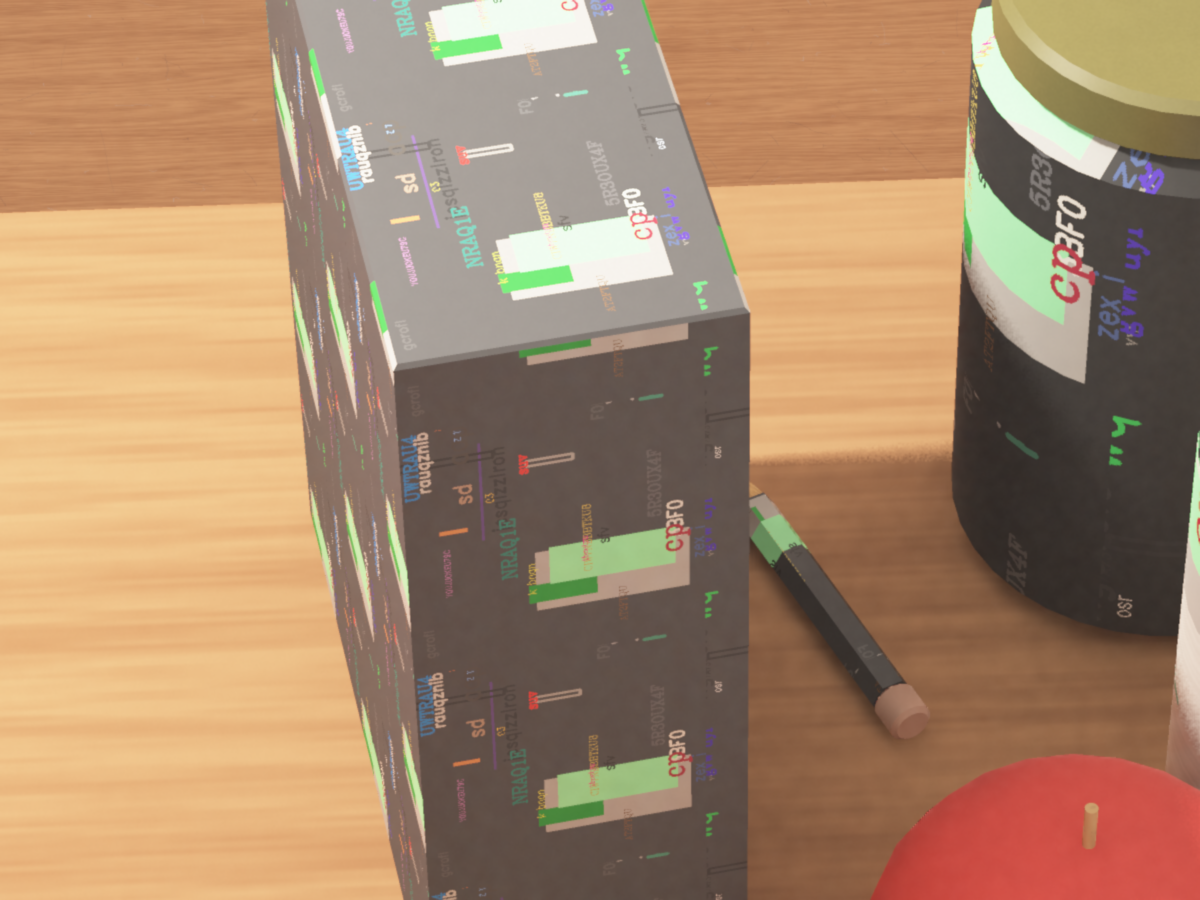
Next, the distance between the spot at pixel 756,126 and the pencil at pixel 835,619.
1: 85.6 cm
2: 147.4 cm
2: 147.4 cm
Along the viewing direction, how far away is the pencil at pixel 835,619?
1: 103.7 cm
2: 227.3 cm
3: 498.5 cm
1: 103.7 cm
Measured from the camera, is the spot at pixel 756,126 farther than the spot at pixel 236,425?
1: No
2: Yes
2: Yes
